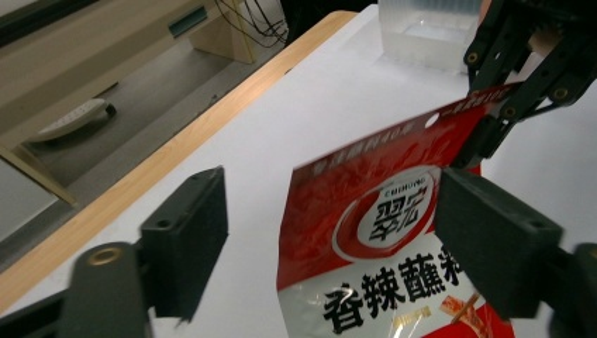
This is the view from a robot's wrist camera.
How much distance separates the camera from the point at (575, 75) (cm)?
It's about 15.1 cm away.
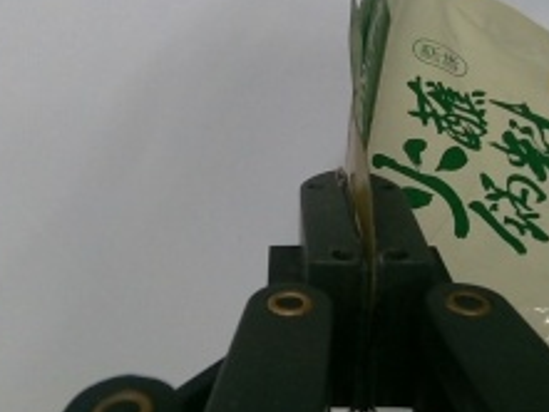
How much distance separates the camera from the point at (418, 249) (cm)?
It's about 8.2 cm away.
